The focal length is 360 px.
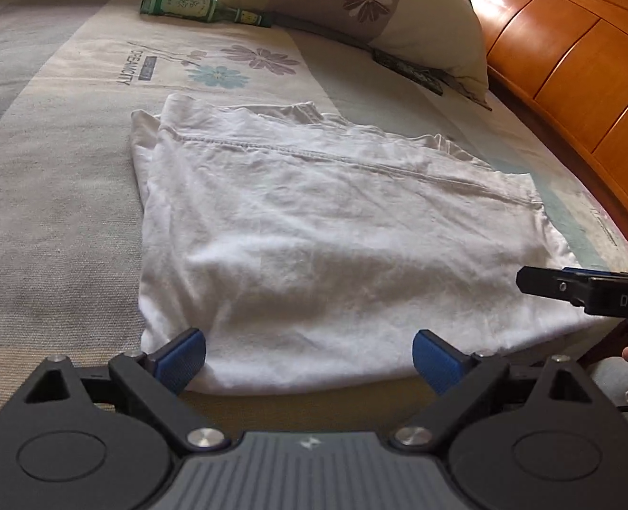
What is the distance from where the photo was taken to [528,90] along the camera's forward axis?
0.85m

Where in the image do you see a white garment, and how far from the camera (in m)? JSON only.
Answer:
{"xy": [314, 234], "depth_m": 0.218}

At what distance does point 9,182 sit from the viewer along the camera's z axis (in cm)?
16.9

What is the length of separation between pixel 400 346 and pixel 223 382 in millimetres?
103

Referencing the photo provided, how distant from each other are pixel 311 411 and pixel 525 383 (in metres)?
0.11

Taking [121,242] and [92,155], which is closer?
[121,242]

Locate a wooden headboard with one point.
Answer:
[589, 53]

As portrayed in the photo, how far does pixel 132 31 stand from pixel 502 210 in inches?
21.24

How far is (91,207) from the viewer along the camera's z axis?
0.19 metres

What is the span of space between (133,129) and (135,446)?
23.9 centimetres

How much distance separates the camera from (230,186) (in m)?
0.23

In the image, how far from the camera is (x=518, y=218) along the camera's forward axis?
14.31 inches

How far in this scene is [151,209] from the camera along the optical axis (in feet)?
0.61

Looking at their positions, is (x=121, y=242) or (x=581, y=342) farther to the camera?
(x=581, y=342)

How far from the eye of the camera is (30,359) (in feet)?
0.40

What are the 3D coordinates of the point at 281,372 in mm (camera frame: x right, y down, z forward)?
(-16, 57, 165)

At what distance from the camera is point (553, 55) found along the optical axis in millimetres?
758

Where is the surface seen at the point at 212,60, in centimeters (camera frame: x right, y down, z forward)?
(-12.9, -24.7, 38.9)

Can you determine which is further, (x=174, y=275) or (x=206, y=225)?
(x=206, y=225)
